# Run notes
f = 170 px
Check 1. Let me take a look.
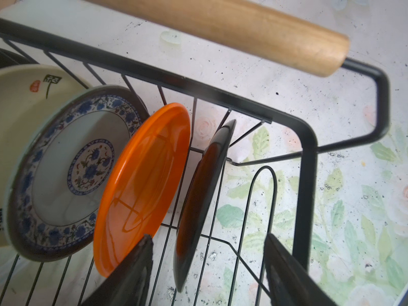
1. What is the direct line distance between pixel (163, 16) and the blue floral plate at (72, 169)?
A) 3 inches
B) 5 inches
B
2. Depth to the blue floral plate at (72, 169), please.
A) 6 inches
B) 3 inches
A
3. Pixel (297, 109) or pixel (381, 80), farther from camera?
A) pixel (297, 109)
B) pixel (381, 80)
A
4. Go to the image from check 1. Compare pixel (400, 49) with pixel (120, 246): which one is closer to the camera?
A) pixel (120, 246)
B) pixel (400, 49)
A
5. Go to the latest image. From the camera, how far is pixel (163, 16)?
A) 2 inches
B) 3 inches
B
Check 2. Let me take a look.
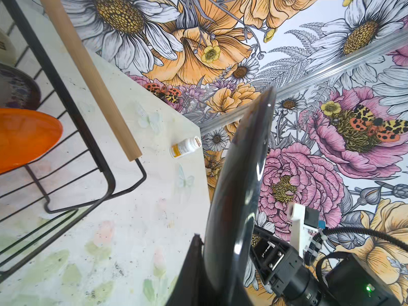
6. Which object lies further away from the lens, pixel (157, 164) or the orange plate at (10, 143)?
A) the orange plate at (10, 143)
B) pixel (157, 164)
B
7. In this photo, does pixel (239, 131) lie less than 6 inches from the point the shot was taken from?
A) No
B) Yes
B
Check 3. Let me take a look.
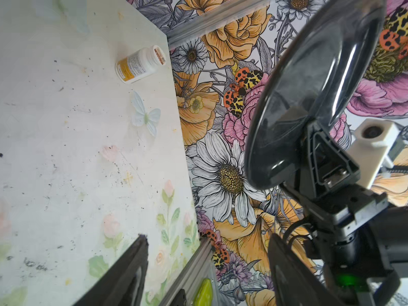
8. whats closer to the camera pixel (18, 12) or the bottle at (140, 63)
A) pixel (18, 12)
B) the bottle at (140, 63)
A
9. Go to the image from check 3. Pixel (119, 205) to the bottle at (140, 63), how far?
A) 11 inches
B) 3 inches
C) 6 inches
A
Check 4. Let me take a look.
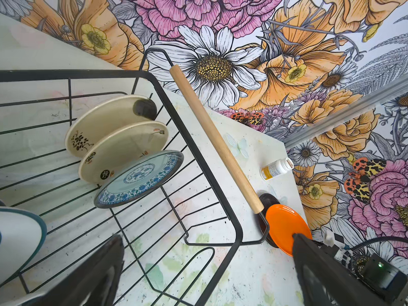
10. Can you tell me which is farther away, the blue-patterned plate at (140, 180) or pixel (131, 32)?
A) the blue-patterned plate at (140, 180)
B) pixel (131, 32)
B
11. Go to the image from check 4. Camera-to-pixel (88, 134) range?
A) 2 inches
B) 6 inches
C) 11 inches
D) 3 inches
C
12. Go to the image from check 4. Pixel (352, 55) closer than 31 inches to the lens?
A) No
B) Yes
B
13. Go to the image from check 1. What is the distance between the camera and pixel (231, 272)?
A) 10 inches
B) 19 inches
A
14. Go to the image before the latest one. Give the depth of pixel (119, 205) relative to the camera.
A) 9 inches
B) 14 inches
B
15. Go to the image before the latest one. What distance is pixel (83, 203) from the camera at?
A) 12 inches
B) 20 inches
A
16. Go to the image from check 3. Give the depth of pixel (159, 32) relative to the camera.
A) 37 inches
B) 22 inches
B
